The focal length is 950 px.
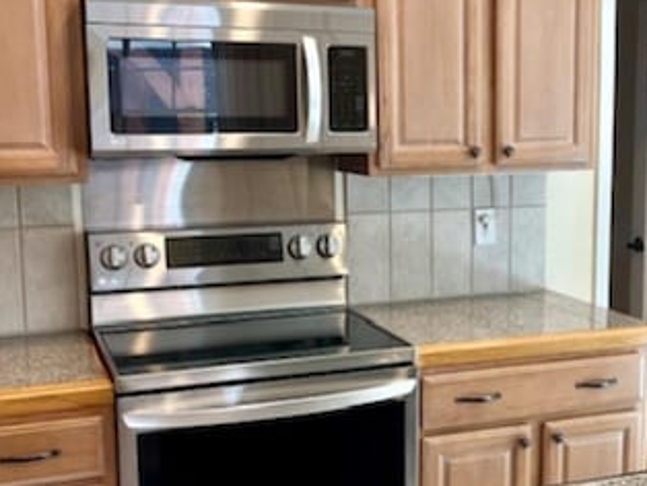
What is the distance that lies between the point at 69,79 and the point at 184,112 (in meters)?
0.28

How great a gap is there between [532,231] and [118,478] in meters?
1.60

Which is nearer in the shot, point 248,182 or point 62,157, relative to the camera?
point 62,157

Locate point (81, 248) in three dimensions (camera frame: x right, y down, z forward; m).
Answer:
(-0.67, 0.01, 2.75)

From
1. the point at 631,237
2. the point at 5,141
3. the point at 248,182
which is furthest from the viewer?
the point at 631,237

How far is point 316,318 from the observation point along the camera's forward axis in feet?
9.30

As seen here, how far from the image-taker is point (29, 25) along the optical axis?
2.36 m

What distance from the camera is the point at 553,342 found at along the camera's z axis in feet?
8.38

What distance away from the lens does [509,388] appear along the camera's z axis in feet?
8.33

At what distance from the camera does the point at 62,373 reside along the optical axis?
232cm

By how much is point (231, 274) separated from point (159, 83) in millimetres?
664

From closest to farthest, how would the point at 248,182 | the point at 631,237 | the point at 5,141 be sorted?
the point at 5,141 < the point at 248,182 < the point at 631,237

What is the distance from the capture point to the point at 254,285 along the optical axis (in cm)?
286

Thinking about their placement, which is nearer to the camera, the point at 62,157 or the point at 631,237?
the point at 62,157

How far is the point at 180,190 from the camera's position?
2.79 meters

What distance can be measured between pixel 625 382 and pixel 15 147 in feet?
5.70

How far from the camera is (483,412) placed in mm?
2528

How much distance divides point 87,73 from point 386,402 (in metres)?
1.08

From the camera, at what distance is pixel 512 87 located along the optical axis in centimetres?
272

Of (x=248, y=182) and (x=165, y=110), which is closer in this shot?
(x=165, y=110)

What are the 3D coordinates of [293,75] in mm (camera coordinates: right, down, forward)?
(-74, -437, 2492)

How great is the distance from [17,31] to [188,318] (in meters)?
0.90

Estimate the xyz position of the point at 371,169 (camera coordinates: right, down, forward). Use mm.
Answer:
(137, -204, 2649)
